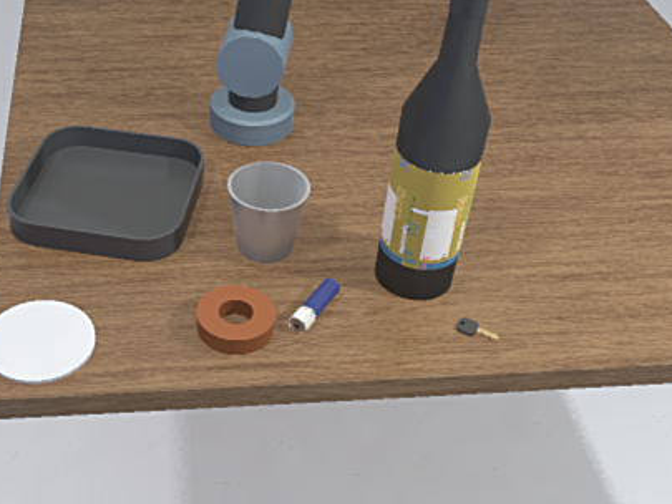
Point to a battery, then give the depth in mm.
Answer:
[314,305], 900 mm

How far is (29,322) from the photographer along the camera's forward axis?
2.829 feet

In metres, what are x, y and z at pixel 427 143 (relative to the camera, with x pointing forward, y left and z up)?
(0.833, -0.076, 0.091)

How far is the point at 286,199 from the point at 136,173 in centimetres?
18.6

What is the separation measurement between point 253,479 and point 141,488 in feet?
0.56

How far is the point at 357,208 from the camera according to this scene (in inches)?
41.20

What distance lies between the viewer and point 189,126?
3.721ft

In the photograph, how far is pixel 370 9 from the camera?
4.599ft

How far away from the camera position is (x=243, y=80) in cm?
106.4

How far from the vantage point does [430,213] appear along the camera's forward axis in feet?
2.88

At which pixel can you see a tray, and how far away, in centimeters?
(108,193), 101.9 centimeters

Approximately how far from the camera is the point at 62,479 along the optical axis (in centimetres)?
144.7

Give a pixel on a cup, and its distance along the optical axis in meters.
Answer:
(267,226), 0.921 meters

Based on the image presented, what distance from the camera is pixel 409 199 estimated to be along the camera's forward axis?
87.6 cm

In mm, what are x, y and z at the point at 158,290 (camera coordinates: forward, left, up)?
(918, 169, -38)
